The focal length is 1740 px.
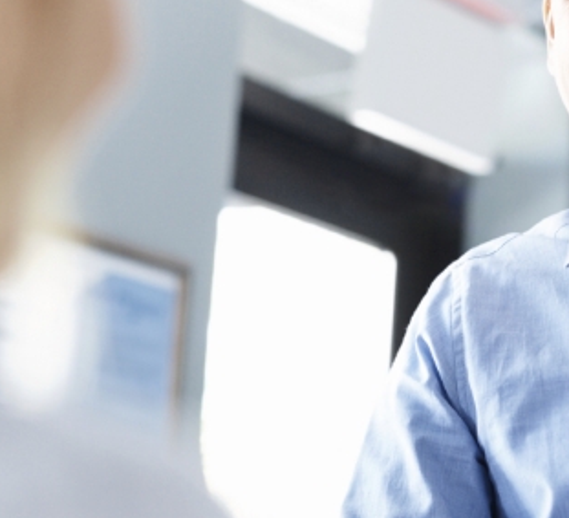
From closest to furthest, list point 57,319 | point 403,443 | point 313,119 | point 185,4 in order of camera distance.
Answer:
1. point 57,319
2. point 403,443
3. point 185,4
4. point 313,119

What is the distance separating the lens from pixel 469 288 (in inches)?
61.2

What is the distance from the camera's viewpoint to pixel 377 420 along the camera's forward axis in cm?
150

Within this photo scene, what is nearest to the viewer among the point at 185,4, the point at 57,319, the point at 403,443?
the point at 57,319

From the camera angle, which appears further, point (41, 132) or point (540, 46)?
point (540, 46)

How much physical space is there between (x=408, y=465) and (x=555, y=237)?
30cm

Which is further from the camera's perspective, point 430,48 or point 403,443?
point 430,48

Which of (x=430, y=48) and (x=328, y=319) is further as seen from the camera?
(x=328, y=319)

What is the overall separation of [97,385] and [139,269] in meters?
0.28

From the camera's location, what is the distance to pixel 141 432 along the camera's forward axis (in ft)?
1.55

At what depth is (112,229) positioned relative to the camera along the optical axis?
3.59 m

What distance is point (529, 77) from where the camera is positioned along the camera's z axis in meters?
4.93

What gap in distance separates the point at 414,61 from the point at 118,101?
11.3 ft

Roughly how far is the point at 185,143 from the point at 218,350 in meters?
0.82

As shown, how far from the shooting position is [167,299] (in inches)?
143

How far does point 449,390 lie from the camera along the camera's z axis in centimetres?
151

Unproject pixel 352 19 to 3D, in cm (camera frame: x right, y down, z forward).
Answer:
(17, -61, 445)

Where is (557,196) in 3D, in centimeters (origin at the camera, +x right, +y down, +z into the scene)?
(76, -17, 480)

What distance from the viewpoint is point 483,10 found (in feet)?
13.4

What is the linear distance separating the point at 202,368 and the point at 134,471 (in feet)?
10.8

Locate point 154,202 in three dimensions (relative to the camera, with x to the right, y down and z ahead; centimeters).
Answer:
(-27, -12, 367)

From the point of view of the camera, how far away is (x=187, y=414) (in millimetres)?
3656

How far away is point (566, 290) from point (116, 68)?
40.8 inches
